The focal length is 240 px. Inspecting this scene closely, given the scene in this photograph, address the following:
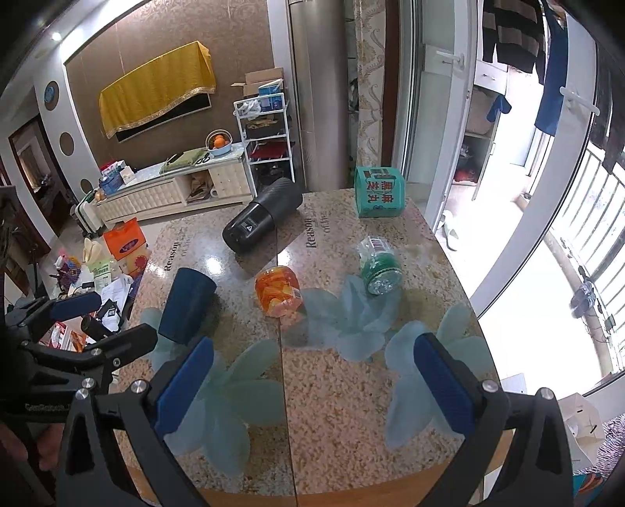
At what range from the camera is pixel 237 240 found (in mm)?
425

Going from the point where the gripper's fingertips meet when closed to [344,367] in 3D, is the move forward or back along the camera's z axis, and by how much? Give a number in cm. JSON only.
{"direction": "forward", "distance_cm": 19.0}

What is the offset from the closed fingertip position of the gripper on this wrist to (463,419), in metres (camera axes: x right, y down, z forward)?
(0.052, 0.018, -0.070)

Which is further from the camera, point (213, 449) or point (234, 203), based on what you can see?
point (234, 203)

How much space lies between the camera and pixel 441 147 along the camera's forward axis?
869 mm

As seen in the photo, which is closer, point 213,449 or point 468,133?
point 213,449

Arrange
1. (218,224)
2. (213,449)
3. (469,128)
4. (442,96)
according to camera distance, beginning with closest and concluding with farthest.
(213,449) < (218,224) < (442,96) < (469,128)

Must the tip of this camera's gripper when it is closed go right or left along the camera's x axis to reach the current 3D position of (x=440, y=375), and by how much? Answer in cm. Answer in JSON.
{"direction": "right", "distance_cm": 5.1}

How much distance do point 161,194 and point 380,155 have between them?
1771 mm

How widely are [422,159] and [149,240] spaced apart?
7.410 feet

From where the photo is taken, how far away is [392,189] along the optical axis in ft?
1.445

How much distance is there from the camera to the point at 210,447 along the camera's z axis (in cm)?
24.4

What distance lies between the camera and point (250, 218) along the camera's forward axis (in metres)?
0.435

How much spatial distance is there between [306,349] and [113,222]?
257.4cm

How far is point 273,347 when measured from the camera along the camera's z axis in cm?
34.7

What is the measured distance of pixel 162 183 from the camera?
1.599 metres

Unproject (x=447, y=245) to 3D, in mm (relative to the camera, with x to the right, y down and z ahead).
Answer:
(908, -137, 1467)

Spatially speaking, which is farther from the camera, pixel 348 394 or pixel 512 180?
pixel 512 180

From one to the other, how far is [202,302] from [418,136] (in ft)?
5.398

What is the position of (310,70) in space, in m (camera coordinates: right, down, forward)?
(-0.027, -1.181, 1.087)

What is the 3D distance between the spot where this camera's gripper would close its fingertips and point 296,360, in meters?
0.229

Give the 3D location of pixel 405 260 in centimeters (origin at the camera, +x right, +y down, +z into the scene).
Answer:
(17.1, -1.0, 43.4)

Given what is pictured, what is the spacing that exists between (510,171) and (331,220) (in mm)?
2131

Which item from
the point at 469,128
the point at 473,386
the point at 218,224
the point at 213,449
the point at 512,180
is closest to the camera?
the point at 473,386

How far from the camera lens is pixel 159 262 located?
1.575 feet

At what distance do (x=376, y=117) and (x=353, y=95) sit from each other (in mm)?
334

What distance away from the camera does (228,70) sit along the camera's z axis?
1.292m
